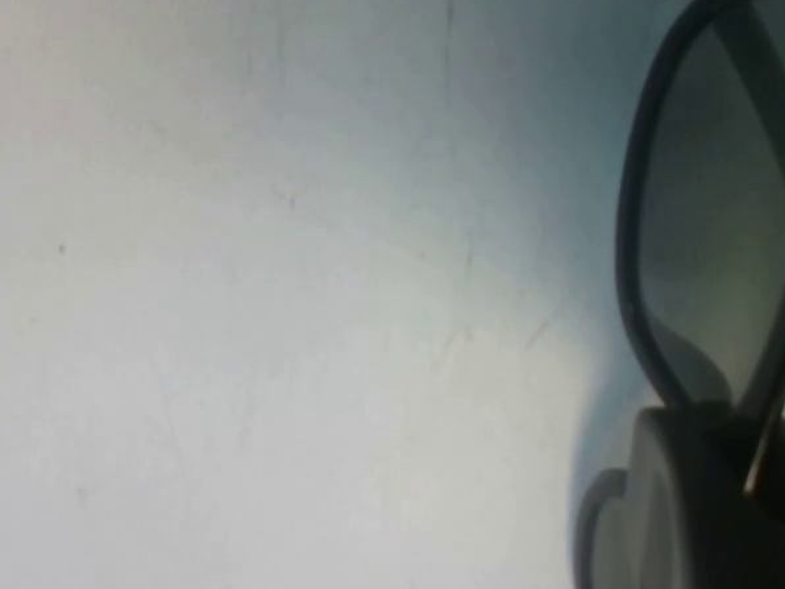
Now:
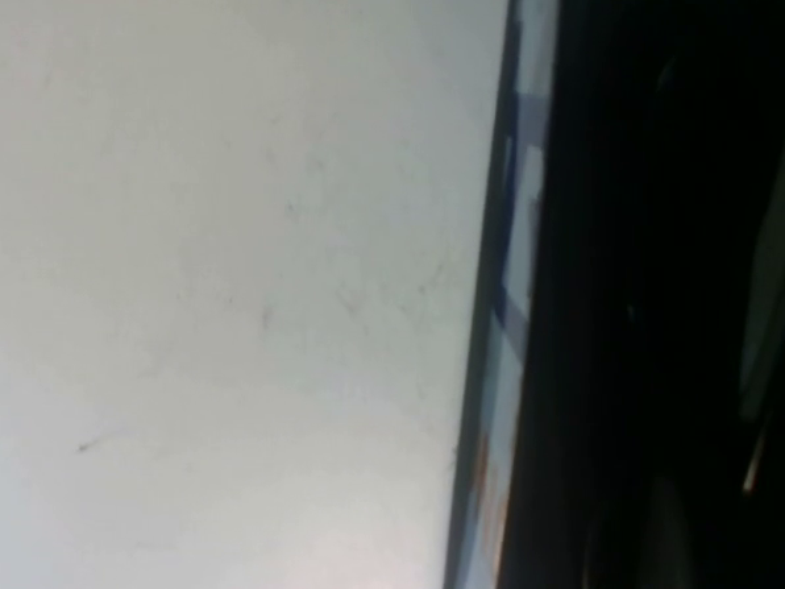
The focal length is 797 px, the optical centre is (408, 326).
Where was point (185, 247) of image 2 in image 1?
out of view
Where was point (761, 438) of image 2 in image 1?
on the gripper
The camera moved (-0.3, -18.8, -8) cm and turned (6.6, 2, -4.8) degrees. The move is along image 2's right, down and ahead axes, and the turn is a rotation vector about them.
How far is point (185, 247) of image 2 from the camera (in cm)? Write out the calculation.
Match in image 1: out of view, so can't triangulate
Depth ≈ 14.6 cm
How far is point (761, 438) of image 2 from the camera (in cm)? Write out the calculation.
Match in image 1: it moves with the camera, so can't triangulate
Depth ≈ 10.6 cm
